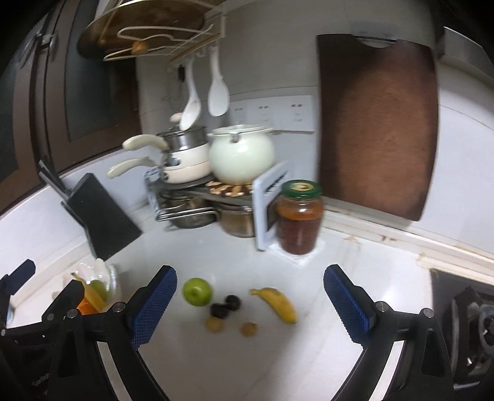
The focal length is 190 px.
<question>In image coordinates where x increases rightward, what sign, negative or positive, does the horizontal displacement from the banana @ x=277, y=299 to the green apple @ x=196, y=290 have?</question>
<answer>Negative.</answer>
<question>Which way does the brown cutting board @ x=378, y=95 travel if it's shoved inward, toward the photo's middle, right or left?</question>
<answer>Left.</answer>
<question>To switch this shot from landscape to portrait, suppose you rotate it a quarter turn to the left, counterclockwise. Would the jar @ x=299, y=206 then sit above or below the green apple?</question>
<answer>Above.</answer>
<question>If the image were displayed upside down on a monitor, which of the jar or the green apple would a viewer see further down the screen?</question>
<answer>The jar.</answer>
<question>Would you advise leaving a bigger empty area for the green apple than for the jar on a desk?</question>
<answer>No.</answer>
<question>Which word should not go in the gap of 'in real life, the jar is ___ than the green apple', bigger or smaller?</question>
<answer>Smaller.</answer>
